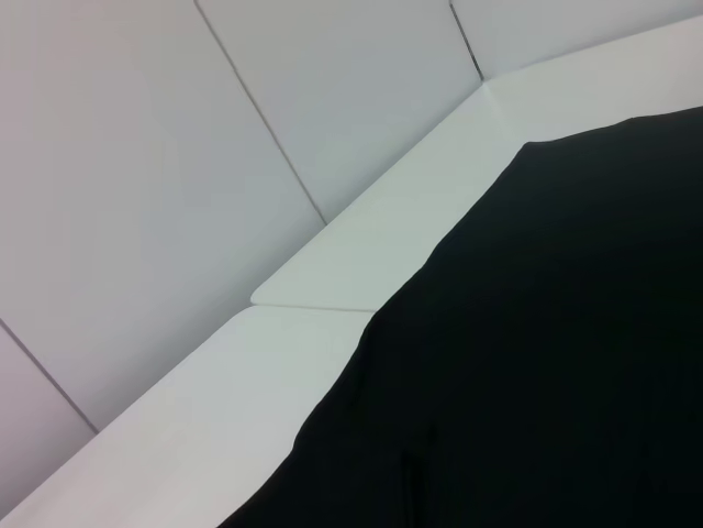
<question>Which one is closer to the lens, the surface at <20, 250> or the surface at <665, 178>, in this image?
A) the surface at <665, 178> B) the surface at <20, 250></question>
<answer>A</answer>
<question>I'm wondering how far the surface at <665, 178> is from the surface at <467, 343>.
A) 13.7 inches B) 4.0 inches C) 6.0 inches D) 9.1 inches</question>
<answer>D</answer>
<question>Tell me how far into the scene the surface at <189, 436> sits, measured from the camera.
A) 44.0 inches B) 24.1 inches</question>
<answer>B</answer>
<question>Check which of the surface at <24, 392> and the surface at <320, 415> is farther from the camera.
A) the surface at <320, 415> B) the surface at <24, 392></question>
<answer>B</answer>
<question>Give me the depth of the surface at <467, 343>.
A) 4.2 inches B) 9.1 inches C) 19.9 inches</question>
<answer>C</answer>
